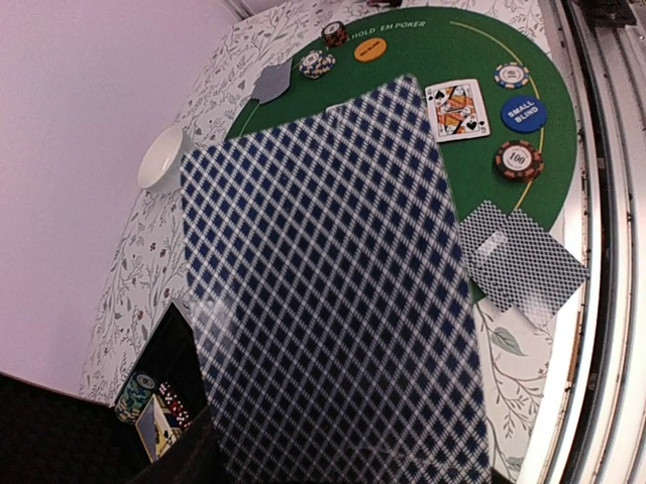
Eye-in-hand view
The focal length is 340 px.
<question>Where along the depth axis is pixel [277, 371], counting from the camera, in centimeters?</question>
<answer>6.6 cm</answer>
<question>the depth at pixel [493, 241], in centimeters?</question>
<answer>26.1 cm</answer>
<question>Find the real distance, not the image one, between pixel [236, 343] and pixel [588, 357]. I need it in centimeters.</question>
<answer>27.7 cm</answer>
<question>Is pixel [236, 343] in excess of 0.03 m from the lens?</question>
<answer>yes</answer>
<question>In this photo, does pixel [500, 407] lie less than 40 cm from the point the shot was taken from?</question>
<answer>yes</answer>
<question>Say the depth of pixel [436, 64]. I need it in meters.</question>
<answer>0.365 m</answer>
